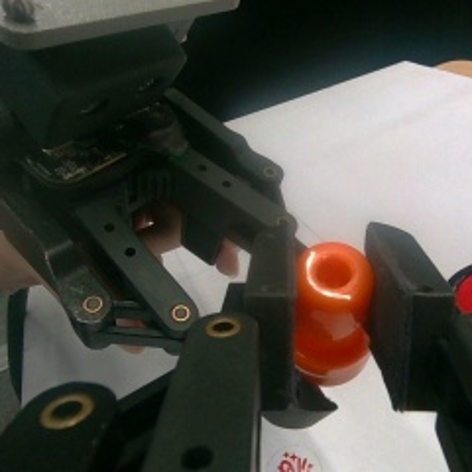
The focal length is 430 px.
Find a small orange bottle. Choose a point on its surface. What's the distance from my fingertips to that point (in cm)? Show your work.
Where the fingertips would meet: pixel (325, 268), depth ≈ 11.2 cm
Small orange bottle: pixel (335, 272), depth ≈ 9.4 cm
Ahead = object depth - fingertip depth = 9.4 - 11.2 = -1.8 cm
Right of the fingertips ≈ 0.1 cm
Down from the fingertips ≈ 0.0 cm
Straight-line distance = √(ahead² + right² + down²) = √((-1.8)² + 0.1² + 0.0²) = 1.8 cm
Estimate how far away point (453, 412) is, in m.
0.071
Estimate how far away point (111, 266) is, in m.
0.117
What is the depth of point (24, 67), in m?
0.098
